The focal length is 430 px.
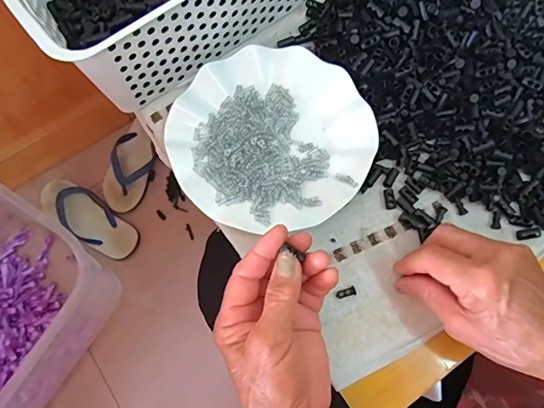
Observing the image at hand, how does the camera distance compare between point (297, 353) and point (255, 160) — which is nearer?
point (297, 353)

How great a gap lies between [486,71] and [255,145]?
0.232 meters

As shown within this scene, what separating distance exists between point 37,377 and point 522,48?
906mm

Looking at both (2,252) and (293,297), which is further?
(2,252)

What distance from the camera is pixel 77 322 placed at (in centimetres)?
82.6

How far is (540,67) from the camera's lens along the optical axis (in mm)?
405

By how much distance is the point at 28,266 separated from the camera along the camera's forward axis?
0.859 m

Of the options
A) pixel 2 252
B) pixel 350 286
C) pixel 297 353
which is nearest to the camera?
pixel 297 353

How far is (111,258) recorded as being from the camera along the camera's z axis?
0.861 metres

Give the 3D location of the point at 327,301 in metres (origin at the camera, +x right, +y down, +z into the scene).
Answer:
(0.047, 0.084, 0.366)

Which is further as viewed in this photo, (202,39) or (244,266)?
(202,39)

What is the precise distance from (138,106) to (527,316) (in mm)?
367

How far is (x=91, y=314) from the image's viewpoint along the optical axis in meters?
0.834

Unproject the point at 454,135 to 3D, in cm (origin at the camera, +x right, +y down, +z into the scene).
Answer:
(17.2, -6.4, 40.0)

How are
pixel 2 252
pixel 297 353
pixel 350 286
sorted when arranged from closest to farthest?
pixel 297 353 → pixel 350 286 → pixel 2 252

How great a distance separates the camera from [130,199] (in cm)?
89.8

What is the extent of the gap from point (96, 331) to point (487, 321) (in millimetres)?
751

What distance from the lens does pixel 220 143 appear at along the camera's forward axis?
1.305ft

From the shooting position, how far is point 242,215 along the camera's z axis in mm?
372

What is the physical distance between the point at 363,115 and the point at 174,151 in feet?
0.583

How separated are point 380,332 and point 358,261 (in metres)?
0.062

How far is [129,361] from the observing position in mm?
832

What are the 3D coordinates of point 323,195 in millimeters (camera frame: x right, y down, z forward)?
(46, -8, 377)
